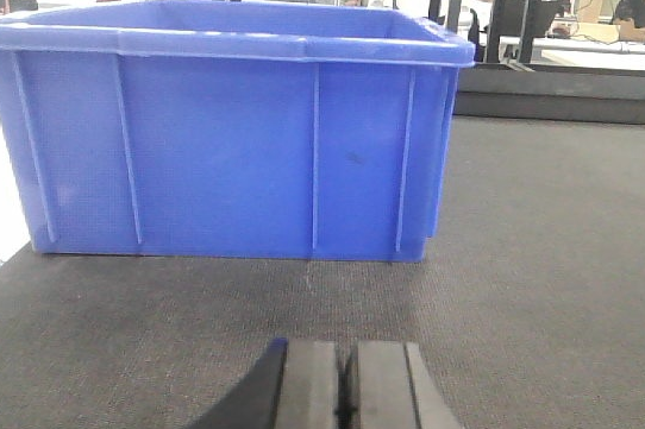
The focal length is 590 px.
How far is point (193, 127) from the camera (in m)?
0.413
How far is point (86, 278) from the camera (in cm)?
42.8
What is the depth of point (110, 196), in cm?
43.5
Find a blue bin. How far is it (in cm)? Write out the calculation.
Pixel: (227, 128)
Endpoints: (0, 122), (449, 132)
Apparent size = √((449 - 0)² + (132 - 122)²) = 449 px
True size ≈ 31.4 cm
Depth = focal length × true size / apparent size = 590 × 31.4 / 449 = 41.3 cm
